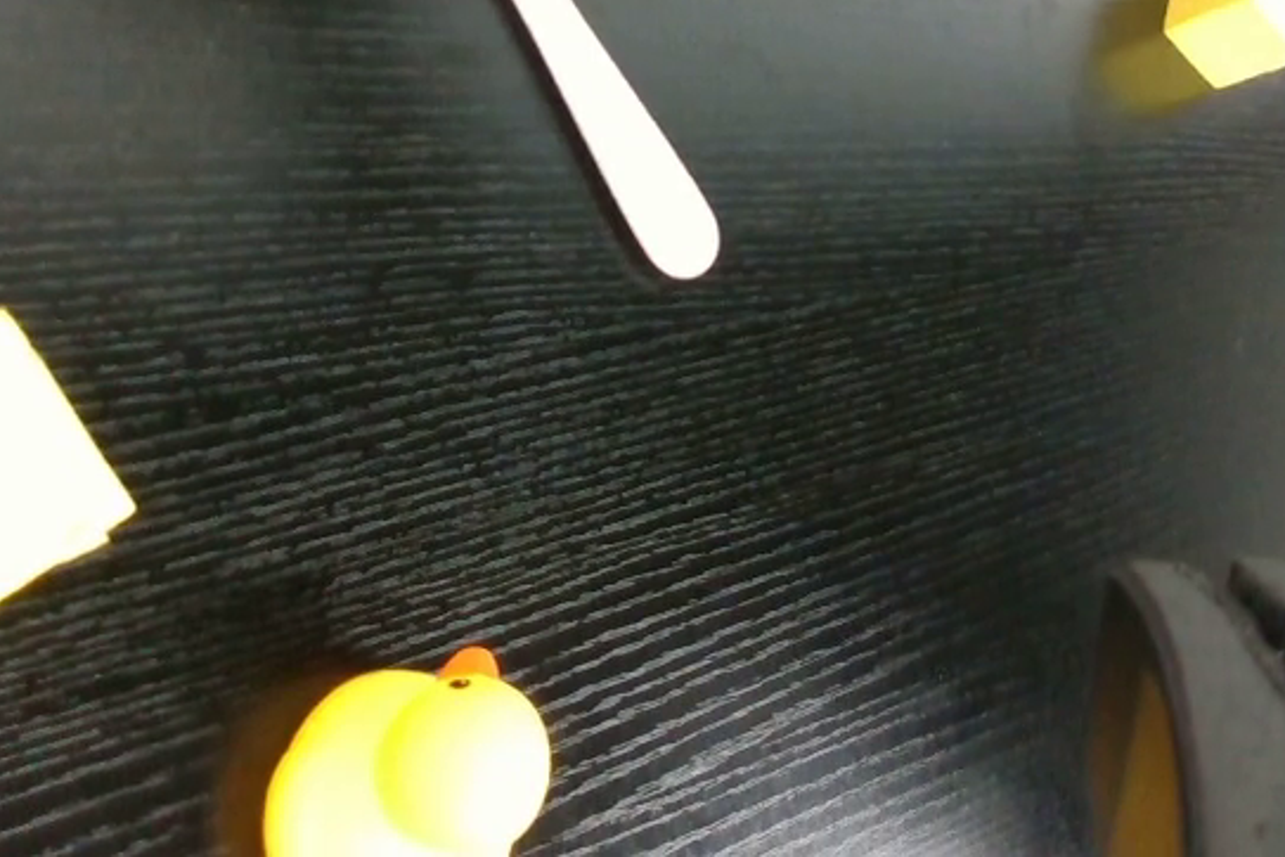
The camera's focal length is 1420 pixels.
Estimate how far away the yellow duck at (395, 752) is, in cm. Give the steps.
Real span: about 4.9 cm
Endpoints: (285, 752), (550, 752)
Span in the image = 550 - 285 = 265 px
Depth = focal length * real span / span in the image = 1420 * 4.9 / 265 = 26.3 cm
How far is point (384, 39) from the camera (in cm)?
32.9
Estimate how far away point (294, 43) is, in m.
0.315
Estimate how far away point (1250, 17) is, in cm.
53.2
